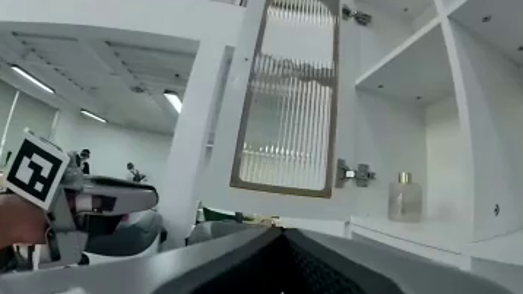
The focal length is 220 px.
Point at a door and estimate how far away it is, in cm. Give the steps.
Location: (287, 89)
Edge pixels: (225, 87), (353, 106)
Span in pixels = √((353 − 225)² + (106 − 87)²) = 129 px
Actual span ≈ 29.5 cm
Depth = focal length × actual span / span in pixels = 220 × 29.5 / 129 = 50.3 cm
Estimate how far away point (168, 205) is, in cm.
131.7
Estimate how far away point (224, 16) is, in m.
1.692
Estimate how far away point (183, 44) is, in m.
1.694
